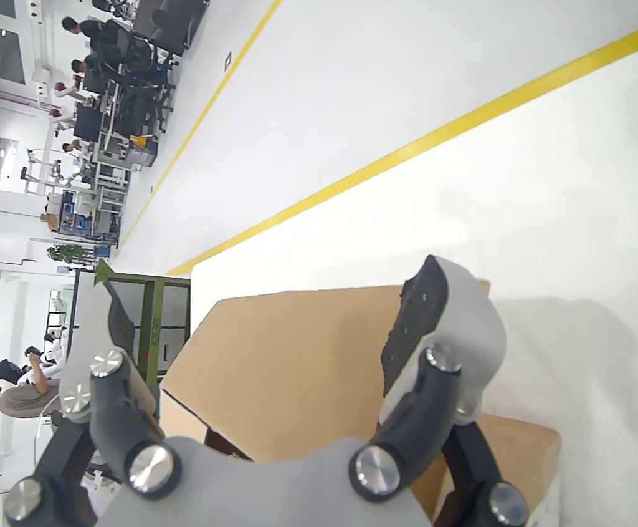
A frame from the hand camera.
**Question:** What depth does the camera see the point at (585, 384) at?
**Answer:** It's 0.6 feet away.

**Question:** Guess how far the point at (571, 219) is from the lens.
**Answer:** Depth: 0.6 feet.

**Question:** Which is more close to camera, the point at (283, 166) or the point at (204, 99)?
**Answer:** Looks like the point at (283, 166).

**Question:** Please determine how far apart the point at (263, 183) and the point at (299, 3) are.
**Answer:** It comes to 3.4 feet.

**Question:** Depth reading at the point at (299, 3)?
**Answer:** Close to 5.4 feet.

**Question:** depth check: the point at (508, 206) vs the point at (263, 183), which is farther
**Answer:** Probably the point at (263, 183).

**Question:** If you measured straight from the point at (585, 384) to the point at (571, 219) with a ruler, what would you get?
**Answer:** Approximately 0.3 feet.

